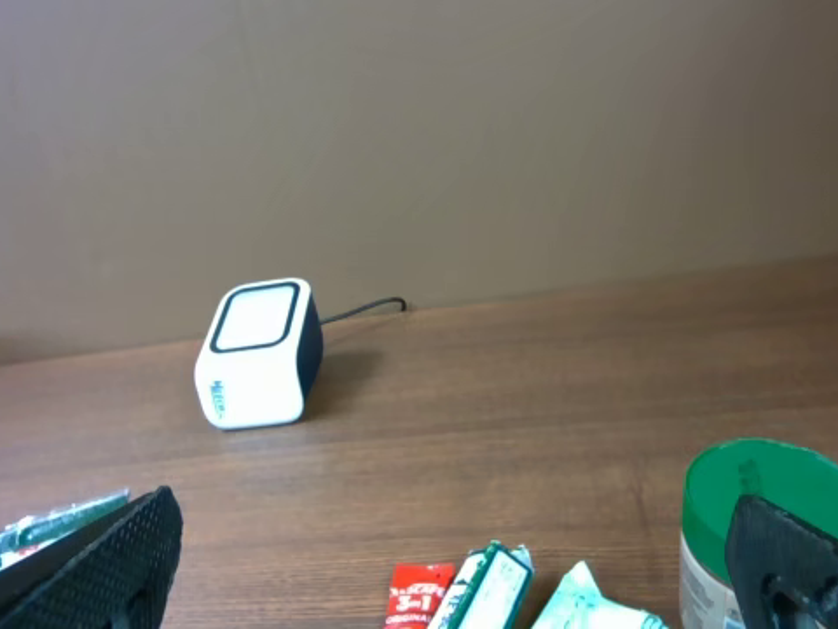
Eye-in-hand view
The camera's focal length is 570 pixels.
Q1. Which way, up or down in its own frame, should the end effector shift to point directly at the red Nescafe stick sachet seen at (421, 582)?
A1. down

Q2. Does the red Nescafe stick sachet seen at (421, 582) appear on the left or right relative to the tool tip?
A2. left

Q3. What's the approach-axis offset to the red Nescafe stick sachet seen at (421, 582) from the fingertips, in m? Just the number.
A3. 0.131

